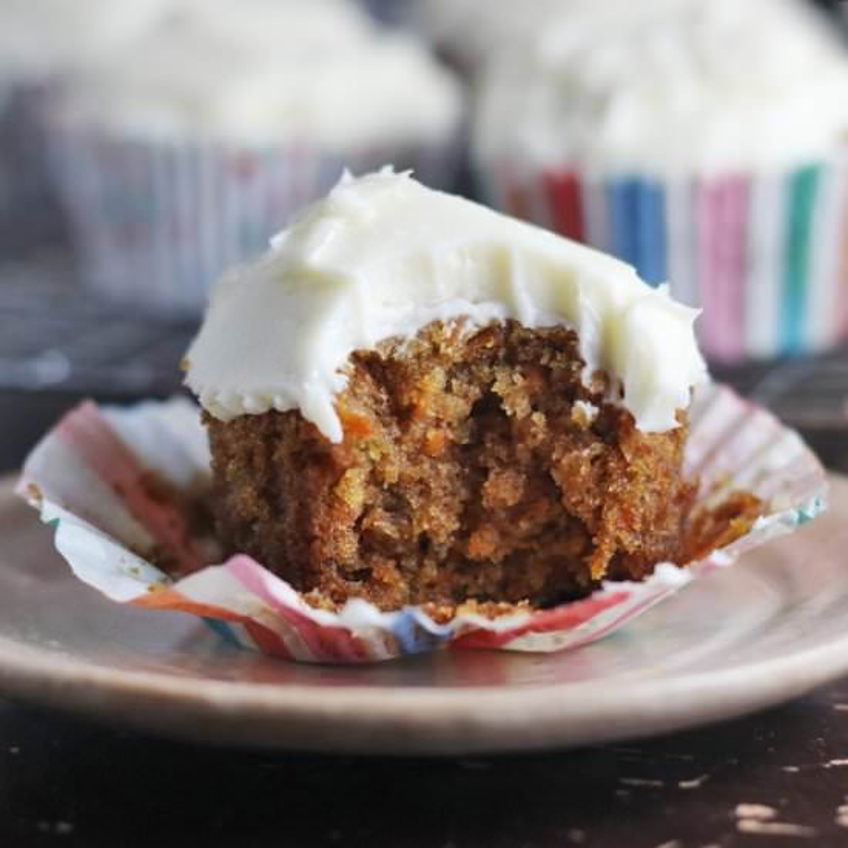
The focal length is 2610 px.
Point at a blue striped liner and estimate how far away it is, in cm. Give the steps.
Position in the image: (797, 255)
Edges: (790, 353), (805, 167)
Size in the image = √((805 − 790)² + (353 − 167)²) = 187 px
True size ≈ 3.9 cm
Depth = focal length × true size / size in the image = 2610 × 3.9 / 187 = 54.4 cm
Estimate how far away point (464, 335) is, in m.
0.327
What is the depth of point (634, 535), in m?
0.332
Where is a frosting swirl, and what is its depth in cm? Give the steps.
Position in the image: (413, 286)
Edges: (210, 304), (696, 313)
Size in the image = √((696 − 210)² + (313 − 304)²) = 486 px
True size ≈ 6.0 cm
Depth = focal length × true size / size in the image = 2610 × 6.0 / 486 = 32.2 cm
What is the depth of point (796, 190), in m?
0.523
